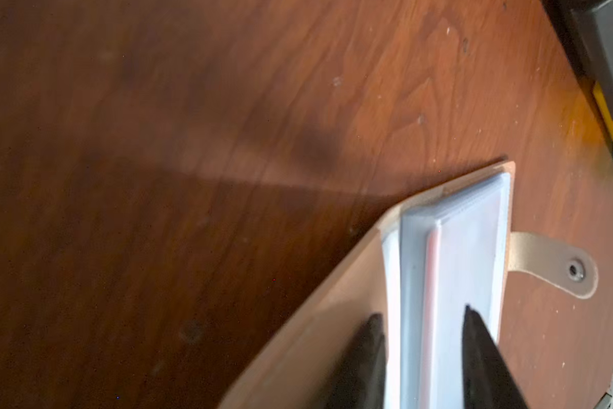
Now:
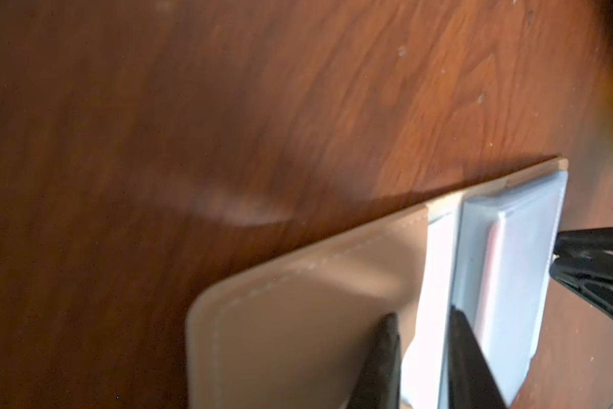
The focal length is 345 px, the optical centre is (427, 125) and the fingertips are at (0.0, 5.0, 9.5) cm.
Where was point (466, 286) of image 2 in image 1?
[412, 293]
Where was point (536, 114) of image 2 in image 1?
[479, 130]
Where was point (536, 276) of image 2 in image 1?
[483, 278]
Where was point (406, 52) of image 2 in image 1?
[341, 83]
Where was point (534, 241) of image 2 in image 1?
[475, 243]
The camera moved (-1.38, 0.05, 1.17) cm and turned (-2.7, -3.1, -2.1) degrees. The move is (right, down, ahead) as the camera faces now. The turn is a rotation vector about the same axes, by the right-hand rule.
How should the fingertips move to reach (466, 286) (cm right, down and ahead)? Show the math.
In image 1: (412, 293)
Lens distortion: small
Corrected for the turn = (412, 293) rotated by (2.7, 3.1, 2.1) degrees = (425, 273)
Shift in x = 425 − 466 = -41 px
Pixels from centre = 425 − 427 = -2 px
Depth = (focal length × move right − pixels from centre × move ahead) / shift = (345 × (-1.38) − (-2) × 1.17) / (-41) = (-476.1 − (-2.34)) / (-41) = -473.76 / (-41) = 11.6 cm
Right of the camera ≈ 1.3 cm
Down from the camera ≈ 5.1 cm
From the fingertips = (right, down, depth) − fingertips = (1.3, 5.1, 11.6) − (0.0, 5.0, 9.5) = (1.3, 0.1, 2.1) cm
Between the fingers? no
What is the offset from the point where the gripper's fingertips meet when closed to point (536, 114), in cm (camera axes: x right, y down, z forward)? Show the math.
In image 1: (479, 130)
Lens distortion: small
Corrected for the turn = (479, 130) rotated by (2.7, 3.1, 2.1) degrees = (498, 116)
Shift in x = 498 − 536 = -38 px
Pixels from centre = 498 − 427 = 71 px
Depth = (focal length × move right − pixels from centre × move ahead) / shift = (345 × (-1.38) − 71 × 1.17) / (-38) = (-476.1 − 83.07) / (-38) = -559.17 / (-38) = 14.7 cm
Right of the camera = (x − centre x) × depth / focal length = (536 − 427) × 14.7 / 345 = 4.6 cm
Down from the camera = (y − centre y) × depth / focal length = (114 − 125) × 14.7 / 345 = -0.5 cm
From the fingertips = (right, down, depth) − fingertips = (4.6, -0.5, 14.7) − (0.0, 5.0, 9.5) = (4.6, -5.5, 5.2) cm
Between the fingers? no
